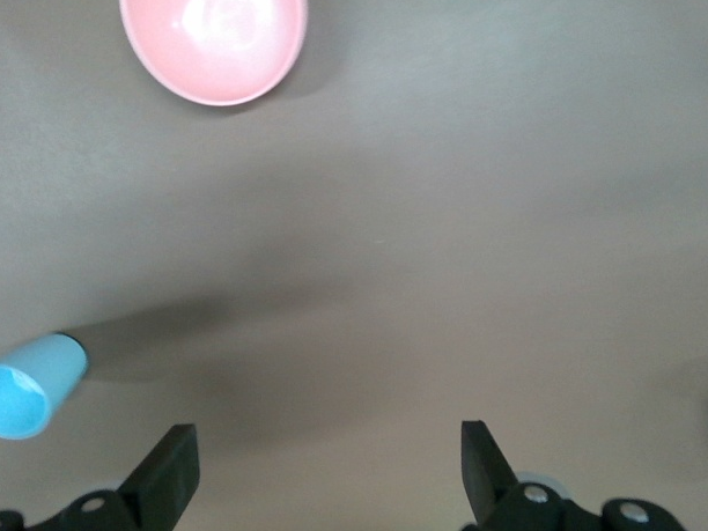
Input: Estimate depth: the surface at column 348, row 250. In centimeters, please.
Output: 44.0
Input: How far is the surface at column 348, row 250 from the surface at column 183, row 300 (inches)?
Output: 7.0
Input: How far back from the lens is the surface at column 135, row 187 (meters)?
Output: 0.424
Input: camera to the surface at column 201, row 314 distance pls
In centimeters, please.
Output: 46.6
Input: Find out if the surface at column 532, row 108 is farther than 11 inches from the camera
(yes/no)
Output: yes
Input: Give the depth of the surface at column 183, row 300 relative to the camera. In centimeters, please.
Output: 46.1
